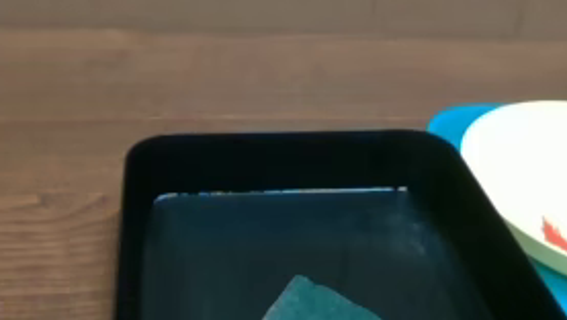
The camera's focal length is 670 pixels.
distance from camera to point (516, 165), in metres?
0.440 metres

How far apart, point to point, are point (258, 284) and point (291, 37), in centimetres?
31.4 centimetres

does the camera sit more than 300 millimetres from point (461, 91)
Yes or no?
yes

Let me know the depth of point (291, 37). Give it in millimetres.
601 millimetres

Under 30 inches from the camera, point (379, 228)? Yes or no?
yes

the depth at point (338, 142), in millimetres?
386 millimetres

